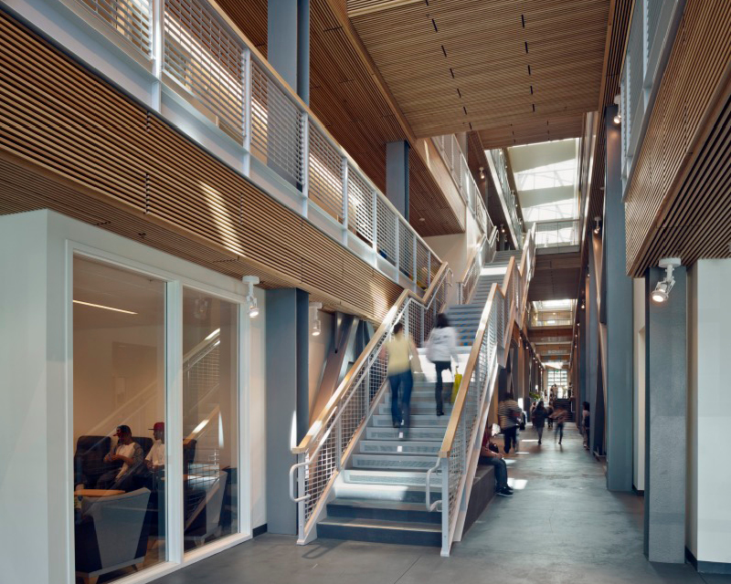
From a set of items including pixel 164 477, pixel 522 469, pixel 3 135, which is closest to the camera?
pixel 3 135

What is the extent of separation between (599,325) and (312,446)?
10096 millimetres

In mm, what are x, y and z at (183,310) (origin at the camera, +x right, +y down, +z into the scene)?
(-1761, 181, 6578)

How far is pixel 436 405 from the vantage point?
9.77 meters

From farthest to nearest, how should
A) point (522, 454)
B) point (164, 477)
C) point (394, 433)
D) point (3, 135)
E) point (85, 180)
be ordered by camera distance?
point (522, 454) → point (394, 433) → point (164, 477) → point (85, 180) → point (3, 135)

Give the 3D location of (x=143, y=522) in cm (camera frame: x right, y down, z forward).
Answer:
(-193, 201, 593)

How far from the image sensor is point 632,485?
10.6 meters

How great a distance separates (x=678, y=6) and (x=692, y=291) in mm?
3679

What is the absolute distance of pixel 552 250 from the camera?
1078 inches

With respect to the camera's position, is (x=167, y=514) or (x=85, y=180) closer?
(x=85, y=180)

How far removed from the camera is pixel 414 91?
11.3 meters

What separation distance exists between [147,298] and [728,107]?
190 inches

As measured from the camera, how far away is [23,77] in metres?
3.75

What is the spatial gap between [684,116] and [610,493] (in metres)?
8.20

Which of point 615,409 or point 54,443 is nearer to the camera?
point 54,443

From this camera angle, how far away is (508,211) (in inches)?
1198

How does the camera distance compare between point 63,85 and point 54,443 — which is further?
point 54,443

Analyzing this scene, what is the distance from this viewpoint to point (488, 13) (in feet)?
29.2

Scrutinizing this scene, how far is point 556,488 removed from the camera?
35.9 feet

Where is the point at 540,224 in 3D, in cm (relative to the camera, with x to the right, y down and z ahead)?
(765, -298, 2977)

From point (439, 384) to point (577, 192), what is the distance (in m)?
27.2

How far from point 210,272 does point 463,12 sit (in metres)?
4.89

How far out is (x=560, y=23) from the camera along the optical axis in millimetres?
9156
